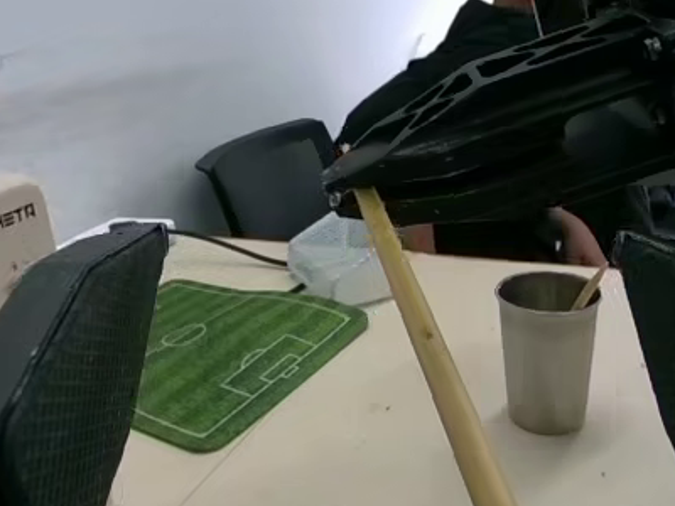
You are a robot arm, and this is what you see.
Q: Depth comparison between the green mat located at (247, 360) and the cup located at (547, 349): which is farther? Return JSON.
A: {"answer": "green mat"}
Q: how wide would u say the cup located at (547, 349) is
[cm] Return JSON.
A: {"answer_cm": 5.1}
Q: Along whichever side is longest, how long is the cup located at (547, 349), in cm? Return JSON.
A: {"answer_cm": 9.8}
